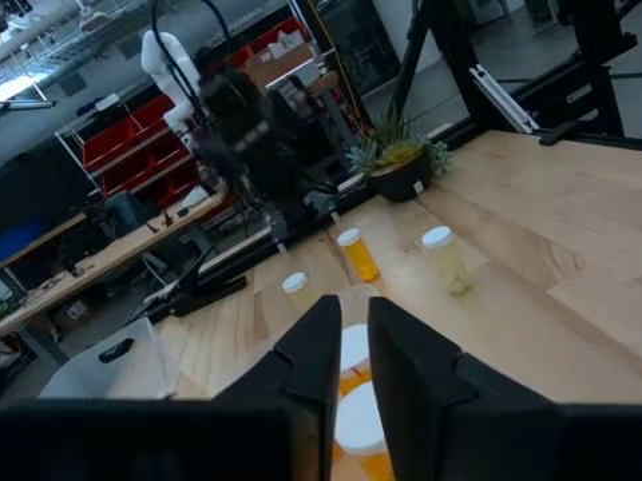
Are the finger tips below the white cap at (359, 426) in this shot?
no
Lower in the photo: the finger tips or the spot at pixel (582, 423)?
the spot at pixel (582, 423)
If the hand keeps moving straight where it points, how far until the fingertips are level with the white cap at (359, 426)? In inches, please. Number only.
3.3
